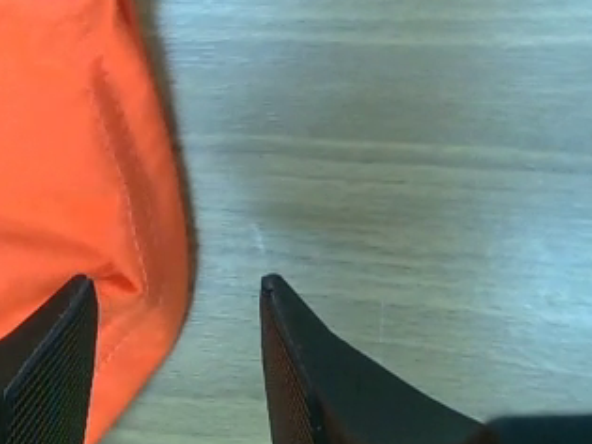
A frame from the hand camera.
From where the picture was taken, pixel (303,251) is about 0.19 m away.
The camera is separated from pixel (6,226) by 0.20 m.
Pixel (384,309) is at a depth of 0.19 m.
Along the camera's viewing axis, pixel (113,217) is 0.19 m out.
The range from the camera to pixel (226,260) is 0.20 m.
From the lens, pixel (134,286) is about 0.19 m away.
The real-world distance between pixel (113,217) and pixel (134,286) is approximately 0.02 m.
